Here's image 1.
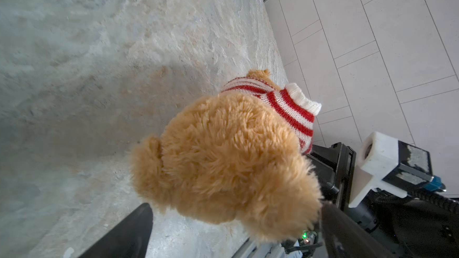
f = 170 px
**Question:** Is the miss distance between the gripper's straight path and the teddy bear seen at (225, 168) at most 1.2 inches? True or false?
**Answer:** True

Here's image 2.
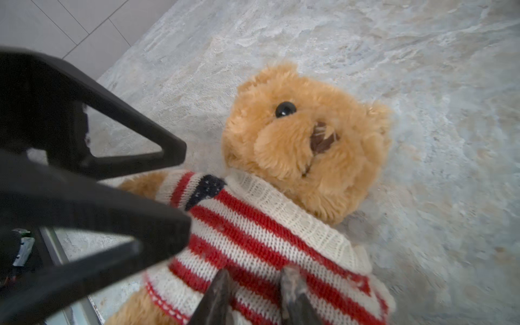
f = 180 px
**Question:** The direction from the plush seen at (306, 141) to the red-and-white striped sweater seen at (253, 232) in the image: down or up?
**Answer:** Down

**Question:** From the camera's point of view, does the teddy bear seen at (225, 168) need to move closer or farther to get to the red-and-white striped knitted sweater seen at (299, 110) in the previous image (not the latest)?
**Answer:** Farther

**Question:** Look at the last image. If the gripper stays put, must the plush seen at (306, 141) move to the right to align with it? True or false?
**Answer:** False

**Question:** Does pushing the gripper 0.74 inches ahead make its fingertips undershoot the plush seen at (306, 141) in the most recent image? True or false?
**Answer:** True

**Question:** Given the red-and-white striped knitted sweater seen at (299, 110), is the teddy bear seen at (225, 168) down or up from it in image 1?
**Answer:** Down

